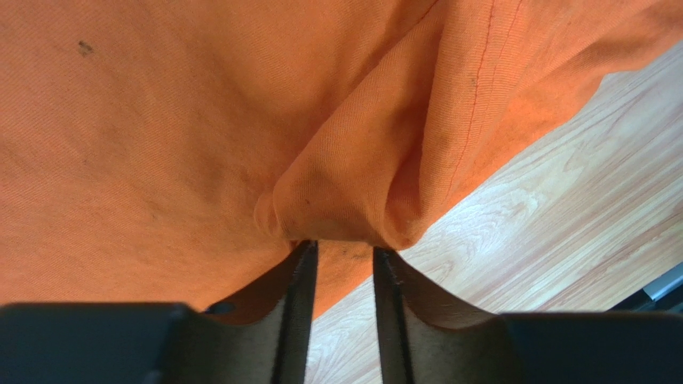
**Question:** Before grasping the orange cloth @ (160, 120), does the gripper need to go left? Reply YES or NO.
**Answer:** YES

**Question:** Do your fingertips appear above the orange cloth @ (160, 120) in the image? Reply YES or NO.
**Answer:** NO

